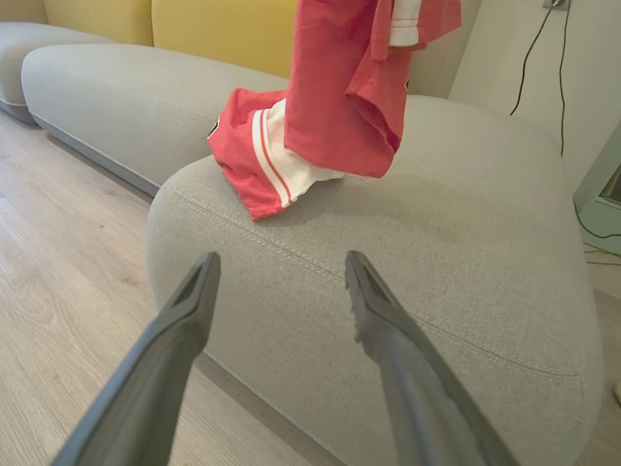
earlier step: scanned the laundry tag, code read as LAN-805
- Depth of the point at (103, 289) from the viewer? Roughly is fine. Use a full sentence.
- The point at (103, 289) sits 67 centimeters from the camera.
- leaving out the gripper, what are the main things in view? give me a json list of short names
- ["red and white cloth", "grey sofa", "yellow cushions", "wooden floor", "dark cables", "wall"]
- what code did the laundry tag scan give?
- the laundry tag code was LAN-805.
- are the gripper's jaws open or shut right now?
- open
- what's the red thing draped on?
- on the grey sofa
- How far off is the grey seat at (460, 227) from whoever took this picture? Roughly is fine. Use a full sentence.
- The image puts the grey seat at (460, 227) at a depth of 37 centimeters.
- how far between the point at (253, 243) and the grey seat at (460, 227)
Roughly is fine. Use a full sentence.
- The straight-line distance between the point at (253, 243) and the grey seat at (460, 227) is 24 centimeters.
